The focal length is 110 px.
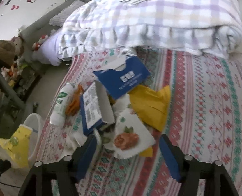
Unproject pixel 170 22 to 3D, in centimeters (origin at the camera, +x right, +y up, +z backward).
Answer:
(9.0, 14.8, -15.9)

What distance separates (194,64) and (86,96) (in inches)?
9.14

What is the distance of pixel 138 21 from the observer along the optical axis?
193 millimetres

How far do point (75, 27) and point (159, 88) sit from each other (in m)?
0.382

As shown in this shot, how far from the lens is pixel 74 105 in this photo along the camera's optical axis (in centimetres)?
22.9

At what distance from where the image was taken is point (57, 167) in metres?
0.060

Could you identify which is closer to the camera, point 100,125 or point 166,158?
point 166,158

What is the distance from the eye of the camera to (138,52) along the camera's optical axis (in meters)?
0.268

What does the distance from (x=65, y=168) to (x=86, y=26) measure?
41.8 centimetres

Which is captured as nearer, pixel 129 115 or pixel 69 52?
pixel 129 115

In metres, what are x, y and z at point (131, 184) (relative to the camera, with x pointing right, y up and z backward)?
(0.013, -0.123, -0.123)

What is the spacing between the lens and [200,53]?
18.2cm

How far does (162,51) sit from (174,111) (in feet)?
0.532

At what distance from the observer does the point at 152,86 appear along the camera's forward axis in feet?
0.666

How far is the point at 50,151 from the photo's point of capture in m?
0.202

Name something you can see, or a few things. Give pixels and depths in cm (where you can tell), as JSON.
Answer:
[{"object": "folded checked quilt", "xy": [155, 20], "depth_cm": 17.5}, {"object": "white bottle", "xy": [61, 103], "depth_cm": 22.1}, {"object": "yellow wrapper", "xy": [151, 103], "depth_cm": 16.8}, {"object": "bin", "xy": [34, 134]}, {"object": "white snack packet", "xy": [130, 137], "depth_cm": 11.9}]

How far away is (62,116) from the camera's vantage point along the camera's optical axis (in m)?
0.213

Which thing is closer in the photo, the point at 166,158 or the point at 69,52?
the point at 166,158
